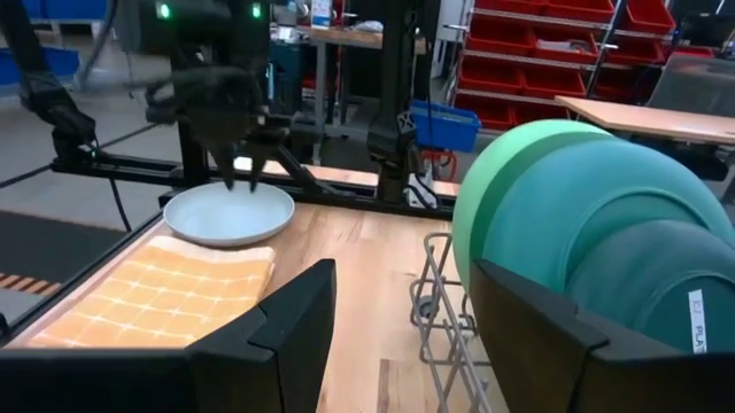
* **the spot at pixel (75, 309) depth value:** 15.8 inches
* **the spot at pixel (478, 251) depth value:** 12.1 inches
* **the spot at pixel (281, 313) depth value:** 2.7 inches
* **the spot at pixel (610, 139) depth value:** 12.5 inches
